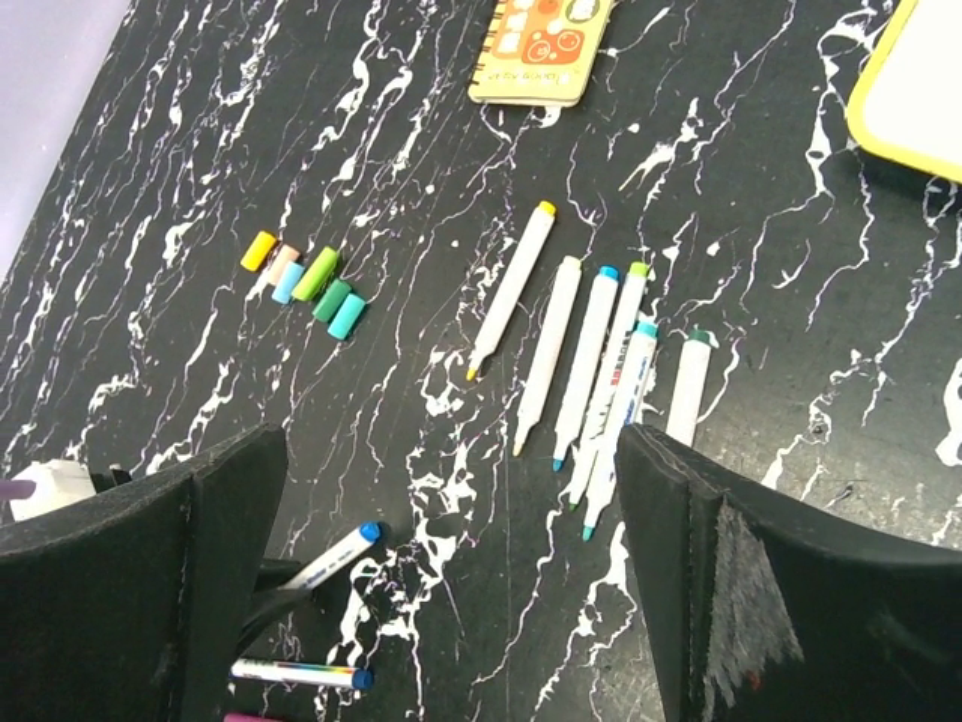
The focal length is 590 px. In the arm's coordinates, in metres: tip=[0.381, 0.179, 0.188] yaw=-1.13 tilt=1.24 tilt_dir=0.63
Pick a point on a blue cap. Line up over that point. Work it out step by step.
Blue cap: at (369, 530)
Where the gripper would land: (618, 492)
Offset right in the image ≈ -0.144 m
Offset up in the image ≈ -0.016 m
Image right, in the arm's axes = (cos(yaw), sin(yaw)) = (cos(-1.13), sin(-1.13)) = (0.427, -0.904)
Image up, in the arm's axes = (-sin(yaw), cos(yaw)) = (0.904, 0.427)
Move = offset right × image right + offset up × image up = -0.144 × (0.427, -0.904) + (-0.016) × (0.904, 0.427) = (-0.076, 0.123) m
Goal = tip + move = (0.381, 0.179) + (-0.076, 0.123) = (0.305, 0.302) m
Length of the move = √((-0.076)² + 0.123²) = 0.145 m
Lined up before the move (within 0.02 m)? 0.145 ≥ 0.02, so no
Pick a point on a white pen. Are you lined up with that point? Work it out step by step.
White pen: at (568, 271)
Where the gripper would land: (618, 492)
Offset right in the image ≈ -0.016 m
Offset up in the image ≈ 0.119 m
Image right, in the arm's axes = (cos(yaw), sin(yaw)) = (cos(-1.13), sin(-1.13)) = (0.427, -0.904)
Image up, in the arm's axes = (-sin(yaw), cos(yaw)) = (0.904, 0.427)
Move = offset right × image right + offset up × image up = -0.016 × (0.427, -0.904) + 0.119 × (0.904, 0.427) = (0.101, 0.065) m
Goal = tip + move = (0.381, 0.179) + (0.101, 0.065) = (0.482, 0.244) m
Length of the move = √(0.101² + 0.065²) = 0.120 m
Lined up (within 0.02 m)? 0.120 ≥ 0.02, so no
